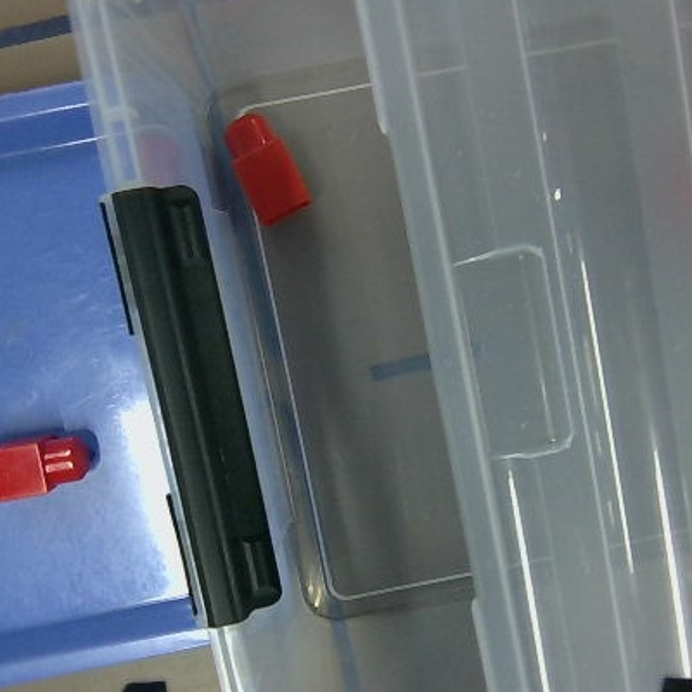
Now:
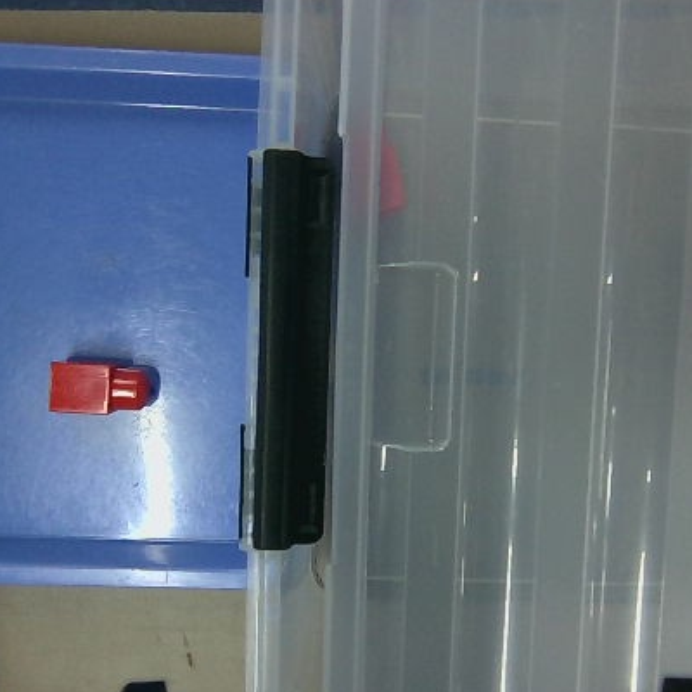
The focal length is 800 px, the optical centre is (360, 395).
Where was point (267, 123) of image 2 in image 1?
[109, 162]
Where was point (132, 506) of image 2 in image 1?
[102, 576]
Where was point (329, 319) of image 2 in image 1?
[231, 360]
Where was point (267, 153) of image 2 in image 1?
[115, 196]
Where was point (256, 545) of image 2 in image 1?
[211, 623]
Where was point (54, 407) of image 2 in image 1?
out of view
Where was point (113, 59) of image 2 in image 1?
out of view
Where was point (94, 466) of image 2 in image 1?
[51, 545]
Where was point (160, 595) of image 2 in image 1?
[153, 661]
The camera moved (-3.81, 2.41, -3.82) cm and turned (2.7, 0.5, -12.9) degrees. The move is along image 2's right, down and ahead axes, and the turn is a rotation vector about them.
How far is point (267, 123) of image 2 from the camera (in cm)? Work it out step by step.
Match in image 1: (109, 162)
Lens distortion: small
With the camera's turn undone = (109, 162) rotated by (-2.7, -0.5, 12.9) degrees = (159, 152)
Parallax in x = 159 - 267 = -108 px
Pixels from centre = 159 - 360 = -201 px
Depth = (focal length × move right - pixels from centre × move ahead) / parallax = (800 × (-3.81) - (-201) × (-3.82)) / (-108) = (-3048 - 767.82) / (-108) = -3815.82 / (-108) = 35.3 cm
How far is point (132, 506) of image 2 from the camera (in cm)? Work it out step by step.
Match in image 1: (102, 576)
Lens distortion: small
With the camera's turn undone = (102, 576) rotated by (-2.7, -0.5, 12.9) degrees = (53, 552)
Parallax in x = 53 - 132 = -79 px
Pixels from centre = 53 - 360 = -307 px
Depth = (focal length × move right - pixels from centre × move ahead) / parallax = (800 × (-3.81) - (-307) × (-3.82)) / (-79) = (-3048 - 1172.74) / (-79) = -4220.74 / (-79) = 53.4 cm
